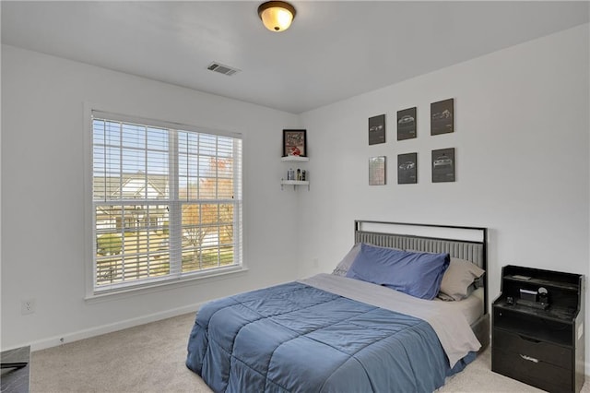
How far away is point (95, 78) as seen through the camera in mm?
3123

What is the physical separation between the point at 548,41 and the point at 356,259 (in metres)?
2.41

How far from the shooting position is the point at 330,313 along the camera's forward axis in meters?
2.33

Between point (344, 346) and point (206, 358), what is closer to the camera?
point (344, 346)

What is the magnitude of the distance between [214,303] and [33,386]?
1309 millimetres

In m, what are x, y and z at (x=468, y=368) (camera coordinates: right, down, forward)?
(1.31, 1.30, 2.50)

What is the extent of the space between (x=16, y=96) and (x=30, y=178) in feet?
2.23

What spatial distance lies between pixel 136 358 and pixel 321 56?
295cm

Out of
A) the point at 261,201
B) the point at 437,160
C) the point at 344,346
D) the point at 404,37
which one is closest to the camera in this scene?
the point at 344,346

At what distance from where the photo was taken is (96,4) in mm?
2123

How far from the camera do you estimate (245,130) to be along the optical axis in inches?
166

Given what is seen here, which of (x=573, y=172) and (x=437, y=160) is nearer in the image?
(x=573, y=172)

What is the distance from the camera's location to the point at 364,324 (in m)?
2.13

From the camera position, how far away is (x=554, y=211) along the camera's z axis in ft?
8.38

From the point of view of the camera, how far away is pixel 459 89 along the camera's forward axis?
3.08 meters

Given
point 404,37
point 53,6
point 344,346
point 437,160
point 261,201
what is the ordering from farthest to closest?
point 261,201
point 437,160
point 404,37
point 53,6
point 344,346

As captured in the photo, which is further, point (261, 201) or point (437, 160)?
point (261, 201)

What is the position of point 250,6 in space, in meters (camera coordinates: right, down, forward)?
(-0.29, -1.23, 2.15)

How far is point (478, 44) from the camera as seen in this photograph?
269cm

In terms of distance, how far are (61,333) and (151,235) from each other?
1.13 metres

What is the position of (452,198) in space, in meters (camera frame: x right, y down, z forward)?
(1.50, 0.02, 3.16)

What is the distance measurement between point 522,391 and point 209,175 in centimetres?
345

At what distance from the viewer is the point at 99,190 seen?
3.18 metres
